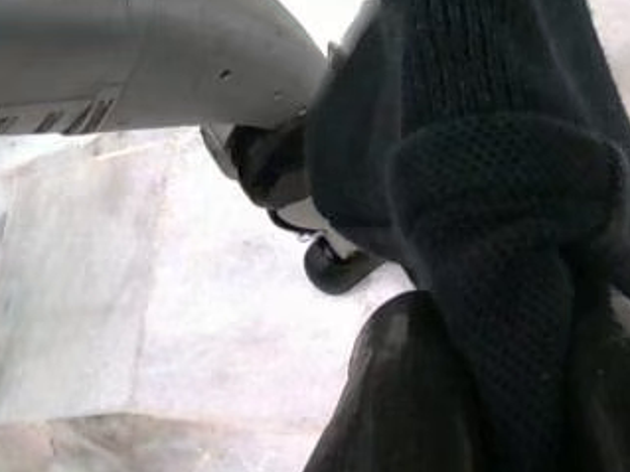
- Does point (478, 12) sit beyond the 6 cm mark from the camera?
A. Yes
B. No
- A
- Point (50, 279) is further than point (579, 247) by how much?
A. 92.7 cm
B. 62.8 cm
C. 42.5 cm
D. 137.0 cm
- A
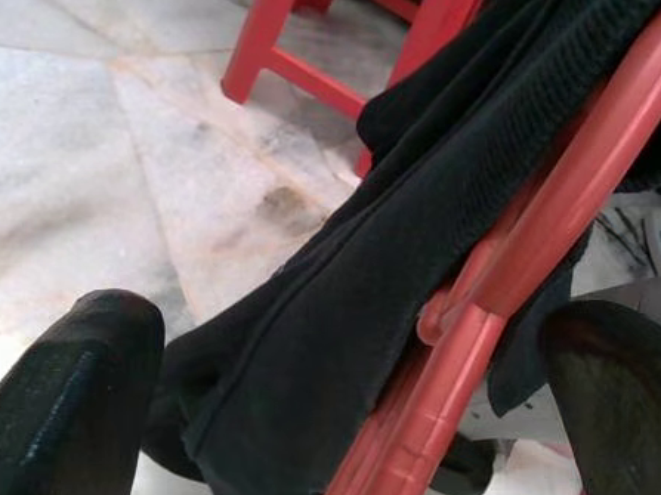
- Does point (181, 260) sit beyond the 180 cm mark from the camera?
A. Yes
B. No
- B
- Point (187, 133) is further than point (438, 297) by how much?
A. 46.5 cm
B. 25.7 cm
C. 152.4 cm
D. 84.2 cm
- D
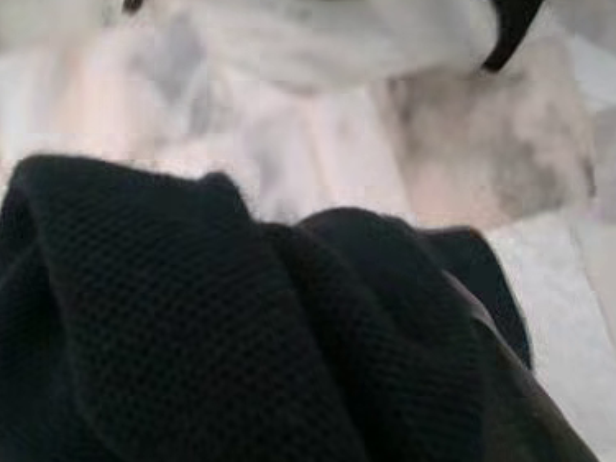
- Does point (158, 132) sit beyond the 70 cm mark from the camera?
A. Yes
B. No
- A
